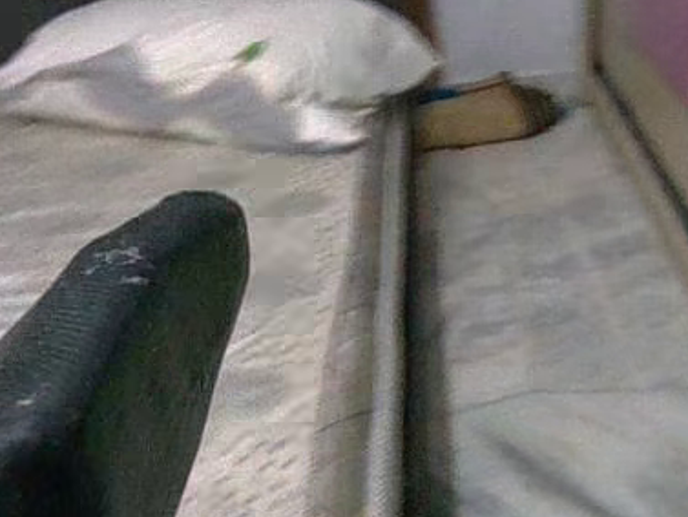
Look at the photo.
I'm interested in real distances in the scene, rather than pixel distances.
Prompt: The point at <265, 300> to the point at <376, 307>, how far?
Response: 11.1 cm.

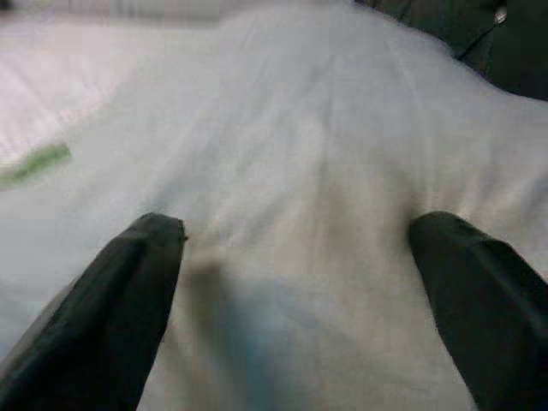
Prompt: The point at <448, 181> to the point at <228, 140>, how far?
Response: 8.1 cm.

